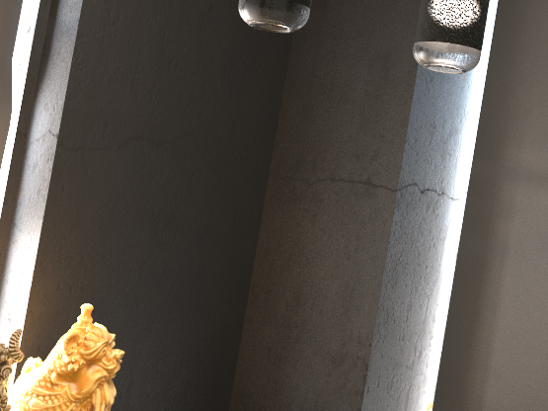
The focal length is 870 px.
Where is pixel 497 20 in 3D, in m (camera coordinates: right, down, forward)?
(0.92, -0.77, 3.66)

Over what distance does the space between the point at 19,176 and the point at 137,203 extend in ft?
1.53

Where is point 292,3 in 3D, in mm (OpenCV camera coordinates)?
(488, -5107, 21875)

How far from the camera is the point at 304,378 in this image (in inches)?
144

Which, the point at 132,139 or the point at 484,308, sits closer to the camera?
the point at 132,139

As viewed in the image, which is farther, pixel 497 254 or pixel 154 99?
pixel 497 254

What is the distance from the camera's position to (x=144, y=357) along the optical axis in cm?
353

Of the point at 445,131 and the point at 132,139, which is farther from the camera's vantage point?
the point at 445,131

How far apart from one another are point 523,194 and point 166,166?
4.61 feet

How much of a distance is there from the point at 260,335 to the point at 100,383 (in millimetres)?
1171

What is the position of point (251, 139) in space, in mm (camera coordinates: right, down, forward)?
(-98, -283, 3767)

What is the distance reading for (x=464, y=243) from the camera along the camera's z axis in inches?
145

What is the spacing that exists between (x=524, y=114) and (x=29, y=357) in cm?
212

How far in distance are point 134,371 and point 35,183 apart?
0.88 meters

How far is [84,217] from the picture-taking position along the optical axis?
3213 mm

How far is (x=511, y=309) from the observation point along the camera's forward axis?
3.53 metres

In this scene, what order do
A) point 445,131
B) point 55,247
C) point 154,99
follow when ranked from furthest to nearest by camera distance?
1. point 445,131
2. point 154,99
3. point 55,247

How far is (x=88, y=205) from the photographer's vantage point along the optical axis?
3.22m

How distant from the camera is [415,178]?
3482 mm

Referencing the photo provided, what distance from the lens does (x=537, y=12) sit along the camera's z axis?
3537 millimetres

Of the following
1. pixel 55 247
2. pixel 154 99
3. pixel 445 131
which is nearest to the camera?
pixel 55 247

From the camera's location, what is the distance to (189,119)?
11.5ft

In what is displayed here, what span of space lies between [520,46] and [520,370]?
1.26 meters
